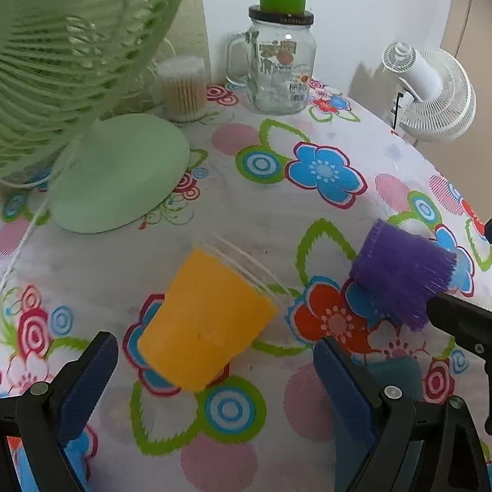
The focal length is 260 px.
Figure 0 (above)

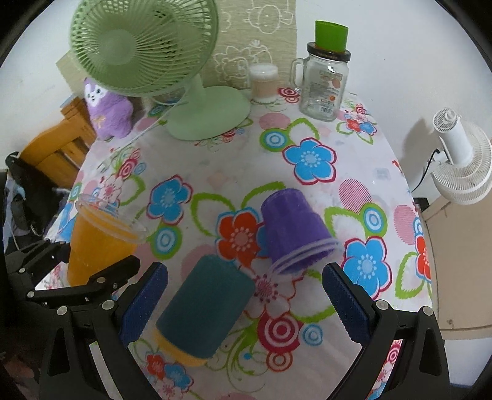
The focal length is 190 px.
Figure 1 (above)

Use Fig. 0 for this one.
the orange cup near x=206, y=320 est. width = 59 millimeters
